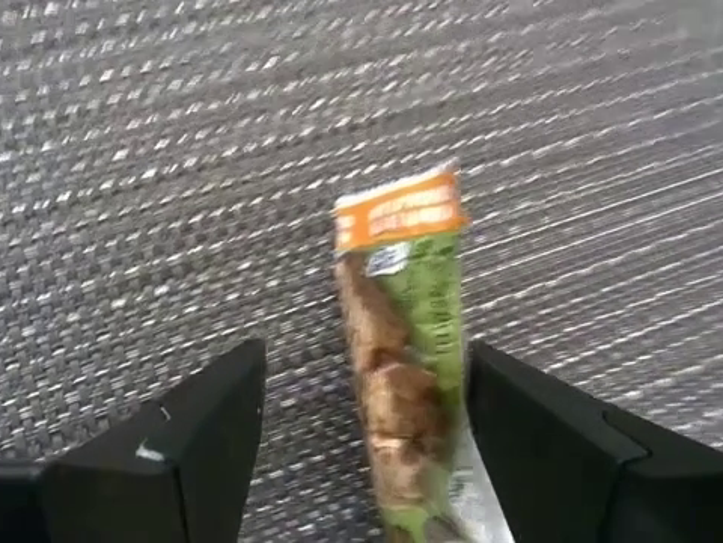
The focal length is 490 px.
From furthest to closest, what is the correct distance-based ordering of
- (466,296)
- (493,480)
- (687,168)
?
(687,168), (466,296), (493,480)

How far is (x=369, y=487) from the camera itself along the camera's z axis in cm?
12.0

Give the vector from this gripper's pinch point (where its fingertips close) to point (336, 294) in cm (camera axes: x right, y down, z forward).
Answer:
(-0.7, -1.4, 1.6)

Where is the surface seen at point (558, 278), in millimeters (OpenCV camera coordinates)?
(54, 2, 140)

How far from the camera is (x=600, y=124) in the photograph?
0.492ft

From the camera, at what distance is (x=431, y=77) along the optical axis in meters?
0.140

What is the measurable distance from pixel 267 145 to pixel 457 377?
0.075 meters

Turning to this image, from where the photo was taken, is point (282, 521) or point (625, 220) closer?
point (282, 521)

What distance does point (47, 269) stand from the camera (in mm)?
111

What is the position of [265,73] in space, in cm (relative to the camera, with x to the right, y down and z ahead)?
(-2.6, -5.3, 12.9)

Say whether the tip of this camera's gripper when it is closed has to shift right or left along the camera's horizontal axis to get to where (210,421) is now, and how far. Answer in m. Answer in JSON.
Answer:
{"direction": "left", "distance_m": 0.022}

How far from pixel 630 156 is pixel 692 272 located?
0.125ft

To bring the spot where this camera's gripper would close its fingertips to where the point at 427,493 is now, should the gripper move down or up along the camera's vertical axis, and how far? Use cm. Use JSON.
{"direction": "down", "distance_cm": 2.3}

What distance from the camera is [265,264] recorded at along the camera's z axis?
0.401ft

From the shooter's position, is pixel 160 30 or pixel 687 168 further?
pixel 687 168

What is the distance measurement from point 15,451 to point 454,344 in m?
0.101

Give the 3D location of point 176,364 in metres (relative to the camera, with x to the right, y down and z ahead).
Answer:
(-0.045, 0.022, 0.114)

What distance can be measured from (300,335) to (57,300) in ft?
0.193

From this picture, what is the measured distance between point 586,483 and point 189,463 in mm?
52

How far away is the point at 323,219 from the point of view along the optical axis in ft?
0.418

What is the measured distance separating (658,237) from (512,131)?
53mm

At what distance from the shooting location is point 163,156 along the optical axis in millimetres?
120

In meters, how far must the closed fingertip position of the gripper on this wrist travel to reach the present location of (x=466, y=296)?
0.038

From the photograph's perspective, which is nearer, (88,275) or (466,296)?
(88,275)

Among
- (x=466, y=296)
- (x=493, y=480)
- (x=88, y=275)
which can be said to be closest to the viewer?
(x=493, y=480)

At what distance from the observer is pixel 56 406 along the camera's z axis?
0.107 m

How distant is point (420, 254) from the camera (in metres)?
0.098
